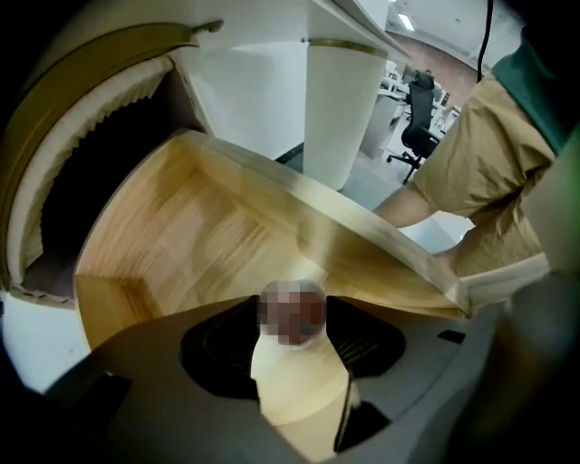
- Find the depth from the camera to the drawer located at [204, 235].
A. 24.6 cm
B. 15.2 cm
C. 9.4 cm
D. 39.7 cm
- B.
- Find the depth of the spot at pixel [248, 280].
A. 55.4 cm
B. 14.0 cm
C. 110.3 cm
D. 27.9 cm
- B.
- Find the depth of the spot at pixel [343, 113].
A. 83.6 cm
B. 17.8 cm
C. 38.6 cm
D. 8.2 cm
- C.
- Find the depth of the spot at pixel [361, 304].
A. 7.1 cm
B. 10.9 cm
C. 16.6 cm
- A.
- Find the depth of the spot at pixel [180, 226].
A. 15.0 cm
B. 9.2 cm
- A.
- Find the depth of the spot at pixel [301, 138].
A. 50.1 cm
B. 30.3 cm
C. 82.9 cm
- C.
